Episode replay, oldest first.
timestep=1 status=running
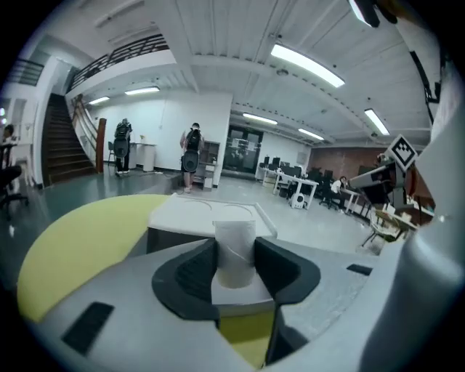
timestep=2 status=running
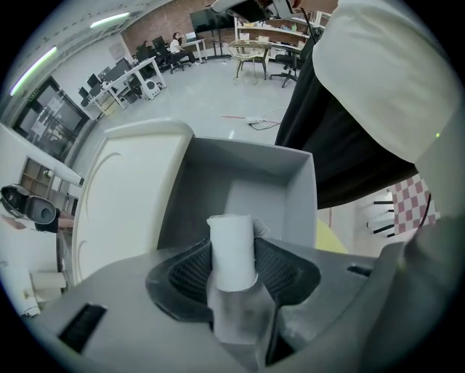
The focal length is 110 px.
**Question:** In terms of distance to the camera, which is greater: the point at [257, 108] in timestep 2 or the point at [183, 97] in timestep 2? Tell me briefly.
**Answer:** The point at [183, 97] in timestep 2 sits farther back.

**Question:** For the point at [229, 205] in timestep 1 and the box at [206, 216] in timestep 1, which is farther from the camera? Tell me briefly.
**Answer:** I think the point at [229, 205] in timestep 1.

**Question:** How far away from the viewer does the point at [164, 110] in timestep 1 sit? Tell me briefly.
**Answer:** 8.4 feet from the camera.

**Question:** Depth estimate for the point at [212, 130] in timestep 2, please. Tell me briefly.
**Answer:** I'd say 3.8 feet.

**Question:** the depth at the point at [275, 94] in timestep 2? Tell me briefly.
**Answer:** It's 4.5 feet away.

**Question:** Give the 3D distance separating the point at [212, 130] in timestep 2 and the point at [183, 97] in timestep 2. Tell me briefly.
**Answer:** The distance is about 3.8 feet.

